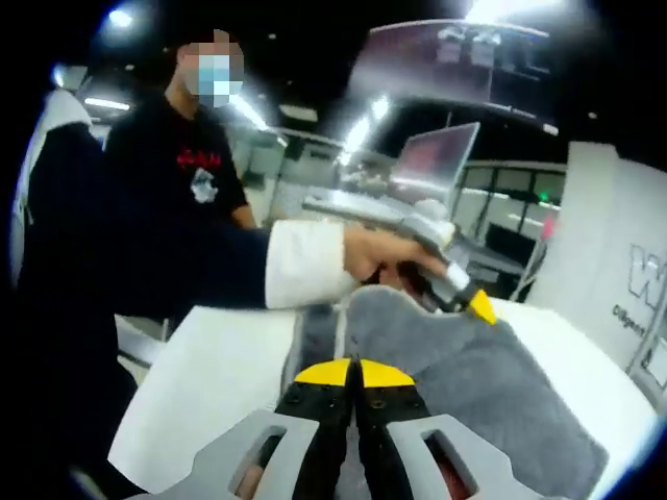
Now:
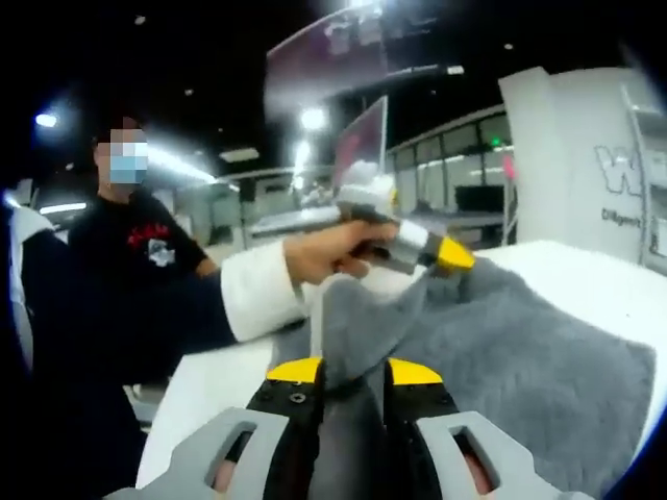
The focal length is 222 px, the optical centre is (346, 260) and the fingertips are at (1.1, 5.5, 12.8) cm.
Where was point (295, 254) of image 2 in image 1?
[351, 245]
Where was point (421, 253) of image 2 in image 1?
[457, 295]
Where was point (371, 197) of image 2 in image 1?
[436, 235]
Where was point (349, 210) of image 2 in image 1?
[412, 234]
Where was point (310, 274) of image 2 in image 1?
[357, 267]
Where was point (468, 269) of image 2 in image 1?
[490, 324]
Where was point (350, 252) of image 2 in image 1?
[397, 263]
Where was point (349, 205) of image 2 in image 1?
[415, 233]
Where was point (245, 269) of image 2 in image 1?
[298, 238]
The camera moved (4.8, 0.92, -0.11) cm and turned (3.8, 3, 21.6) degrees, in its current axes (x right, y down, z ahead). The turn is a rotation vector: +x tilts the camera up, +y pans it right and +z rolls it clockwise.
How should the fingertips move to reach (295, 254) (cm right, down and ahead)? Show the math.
Same point in image 1: (351, 245)
Lens distortion: small
With the camera's turn undone = (351, 245) rotated by (-3.8, -3, -21.6) degrees = (337, 261)
Disparity in x = 337 - 295 = 42 px
Pixels from centre = 337 - 346 = -9 px
Depth = (focal length * move right - pixels from centre * move ahead) / disparity = (222 * 4.8 - (-9) * (-0.11)) / 42 = (1065.6 - 0.99) / 42 = 1064.61 / 42 = 25.3 cm
Right of the camera ~ -6.0 cm
Down from the camera ~ -0.6 cm
Offset = (right, down, depth) - fingertips = (-6.0, -0.6, 25.3) - (1.1, 5.5, 12.8) = (-7.1, -6.1, 12.5) cm
Between the fingers? no
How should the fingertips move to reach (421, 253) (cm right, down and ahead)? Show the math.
Same point in image 1: (457, 295)
Lens distortion: too large to triangulate
Estimated depth ~ 22.1 cm
Right of the camera ~ 7.7 cm
Down from the camera ~ -0.7 cm
Offset = (right, down, depth) - fingertips = (7.7, -0.7, 22.1) - (1.1, 5.5, 12.8) = (6.6, -6.2, 9.3) cm
Between the fingers? no
